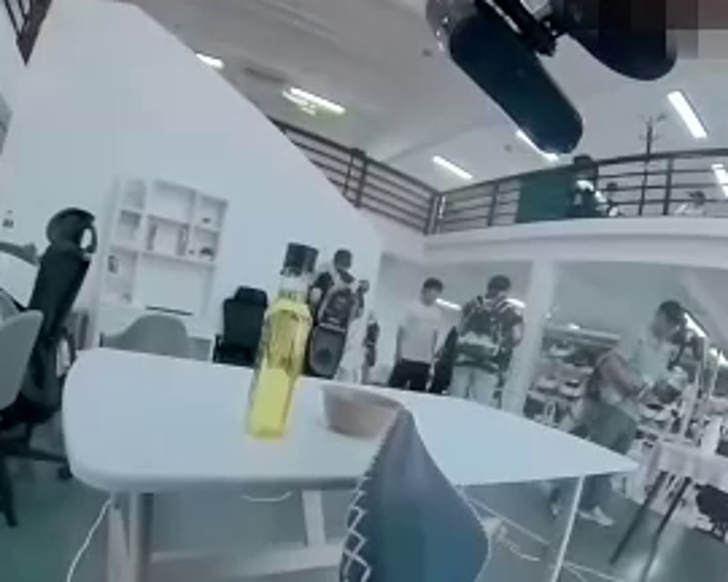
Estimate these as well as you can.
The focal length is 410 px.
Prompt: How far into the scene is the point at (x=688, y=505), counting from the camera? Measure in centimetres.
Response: 285.2 centimetres.

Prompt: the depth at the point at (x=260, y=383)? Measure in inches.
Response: 15.1 inches.

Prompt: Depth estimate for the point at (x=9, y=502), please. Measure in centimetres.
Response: 91.0 centimetres.

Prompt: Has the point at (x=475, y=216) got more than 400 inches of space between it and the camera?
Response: No.

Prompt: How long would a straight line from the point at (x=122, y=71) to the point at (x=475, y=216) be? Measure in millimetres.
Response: 4375 millimetres.

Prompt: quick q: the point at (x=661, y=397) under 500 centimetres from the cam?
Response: Yes.

